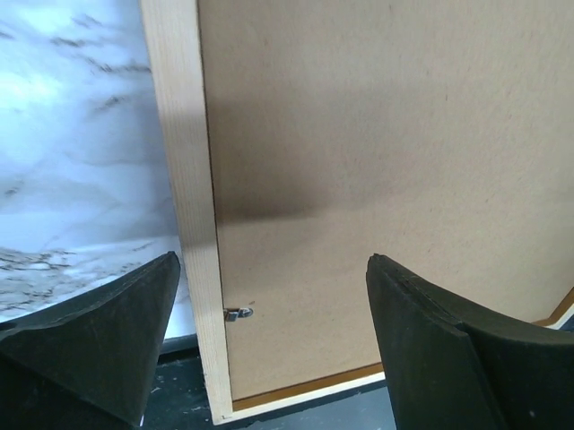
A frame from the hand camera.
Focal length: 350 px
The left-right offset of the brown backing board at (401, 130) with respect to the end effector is 6 cm right.
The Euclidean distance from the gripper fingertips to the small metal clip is 8 cm.
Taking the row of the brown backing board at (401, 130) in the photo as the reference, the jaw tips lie below it.
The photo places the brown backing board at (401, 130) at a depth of 16 cm.
